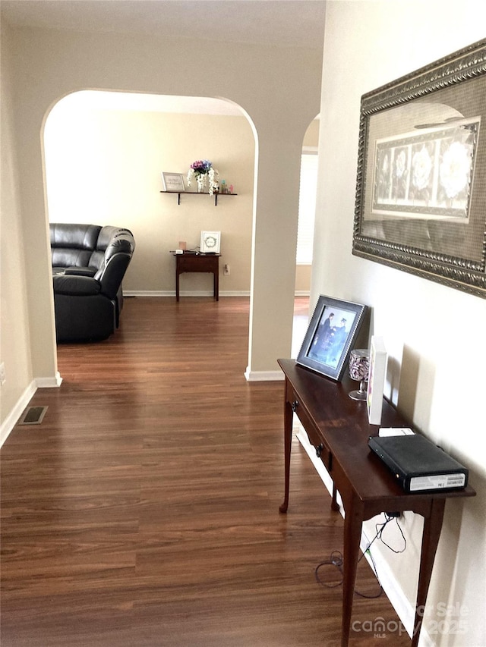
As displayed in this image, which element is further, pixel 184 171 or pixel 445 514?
pixel 184 171

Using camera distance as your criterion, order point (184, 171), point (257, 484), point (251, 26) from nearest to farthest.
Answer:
point (257, 484) < point (251, 26) < point (184, 171)

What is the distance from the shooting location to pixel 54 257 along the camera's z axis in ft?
20.6

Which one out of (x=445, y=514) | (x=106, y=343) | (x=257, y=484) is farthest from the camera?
(x=106, y=343)

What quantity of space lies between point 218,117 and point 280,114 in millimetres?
3588

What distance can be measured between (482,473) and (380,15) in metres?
1.69

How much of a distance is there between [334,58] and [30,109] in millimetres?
2106

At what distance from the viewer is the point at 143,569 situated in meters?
2.03

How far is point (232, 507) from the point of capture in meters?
2.44

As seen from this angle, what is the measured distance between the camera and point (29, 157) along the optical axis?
346 centimetres

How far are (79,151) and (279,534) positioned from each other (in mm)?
6074

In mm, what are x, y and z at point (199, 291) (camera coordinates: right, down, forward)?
(-640, -467, 7426)

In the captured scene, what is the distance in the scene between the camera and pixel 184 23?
3.18 m

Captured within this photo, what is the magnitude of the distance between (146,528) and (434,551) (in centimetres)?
130

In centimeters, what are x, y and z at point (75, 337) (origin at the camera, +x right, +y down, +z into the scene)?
(-165, 14, 500)

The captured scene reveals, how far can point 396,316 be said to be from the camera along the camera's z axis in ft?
6.14

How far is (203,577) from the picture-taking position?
1993 mm

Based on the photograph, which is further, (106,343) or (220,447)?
(106,343)

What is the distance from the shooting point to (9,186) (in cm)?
326

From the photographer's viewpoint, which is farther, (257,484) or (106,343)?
(106,343)

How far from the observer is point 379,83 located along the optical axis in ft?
6.43

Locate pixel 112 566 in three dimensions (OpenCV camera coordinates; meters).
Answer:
(-0.52, 0.98, 2.04)

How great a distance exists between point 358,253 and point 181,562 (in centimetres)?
149
